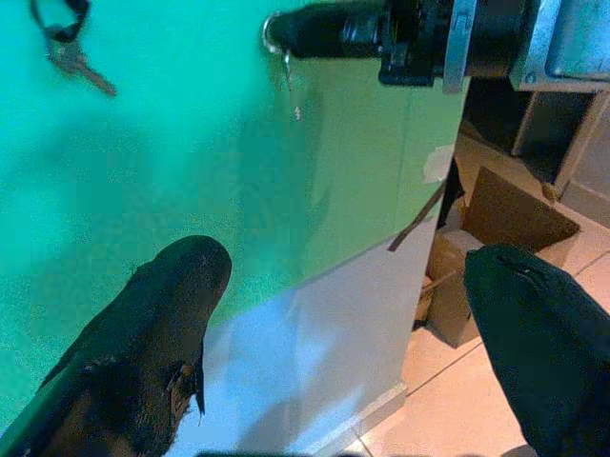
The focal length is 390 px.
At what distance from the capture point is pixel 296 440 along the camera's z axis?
727 mm

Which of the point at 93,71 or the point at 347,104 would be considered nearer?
the point at 93,71

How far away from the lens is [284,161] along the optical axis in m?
0.308

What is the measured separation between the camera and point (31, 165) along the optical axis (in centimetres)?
20.8

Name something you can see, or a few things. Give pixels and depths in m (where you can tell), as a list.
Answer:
- ring [272, 33]
- keys [291, 80]: 0.270 m

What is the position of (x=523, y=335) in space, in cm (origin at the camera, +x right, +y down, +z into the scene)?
(4.2, 2.1, 7.5)

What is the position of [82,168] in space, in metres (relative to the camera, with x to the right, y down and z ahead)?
(-0.131, -0.035, 0.224)

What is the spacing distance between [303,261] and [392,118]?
0.163 m

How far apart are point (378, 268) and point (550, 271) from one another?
426 mm

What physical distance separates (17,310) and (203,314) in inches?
9.36

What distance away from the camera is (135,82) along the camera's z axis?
0.215 m

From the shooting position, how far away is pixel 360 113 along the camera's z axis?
1.065 feet

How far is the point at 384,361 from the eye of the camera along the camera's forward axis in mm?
748

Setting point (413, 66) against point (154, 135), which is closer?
point (413, 66)

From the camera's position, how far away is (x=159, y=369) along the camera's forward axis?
6.5cm

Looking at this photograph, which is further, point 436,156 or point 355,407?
point 355,407

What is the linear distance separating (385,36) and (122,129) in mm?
155

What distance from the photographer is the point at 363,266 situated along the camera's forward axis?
47.5 centimetres
